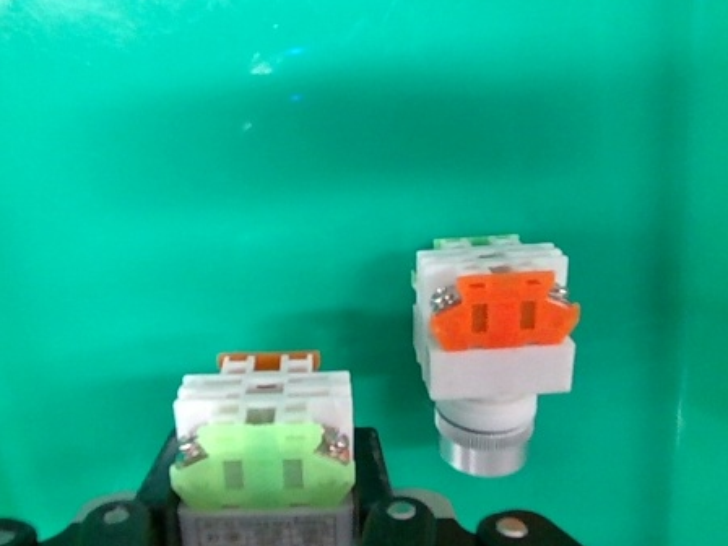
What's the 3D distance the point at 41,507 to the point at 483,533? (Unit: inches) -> 6.4 inches.
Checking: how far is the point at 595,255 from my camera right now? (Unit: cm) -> 18.6 centimeters.
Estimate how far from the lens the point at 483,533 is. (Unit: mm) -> 112 millimeters.
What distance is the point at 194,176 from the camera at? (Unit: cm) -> 16.8 centimeters.
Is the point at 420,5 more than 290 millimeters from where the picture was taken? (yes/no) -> No.
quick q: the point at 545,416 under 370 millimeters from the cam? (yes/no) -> Yes.
